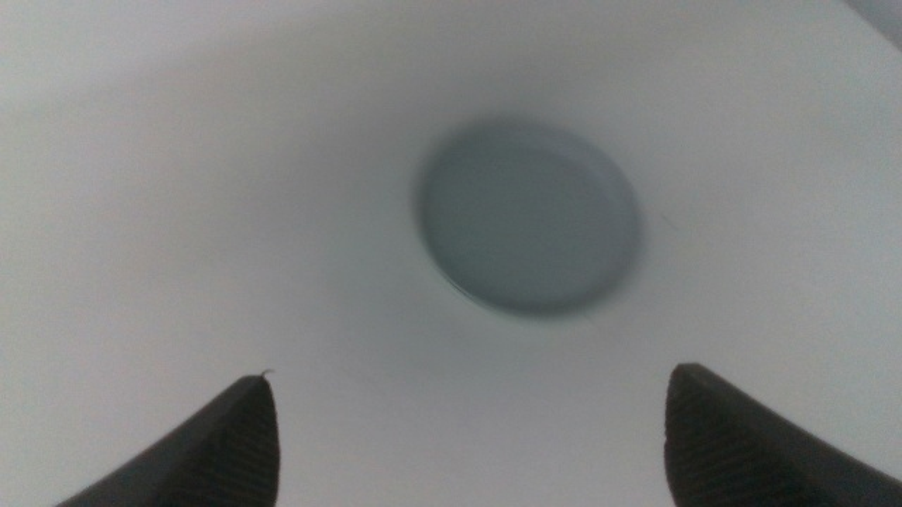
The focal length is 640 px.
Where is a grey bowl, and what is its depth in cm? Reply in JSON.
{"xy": [529, 213], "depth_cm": 52.9}
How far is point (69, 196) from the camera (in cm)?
51.5
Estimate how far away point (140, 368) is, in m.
0.443
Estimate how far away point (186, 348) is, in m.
0.452
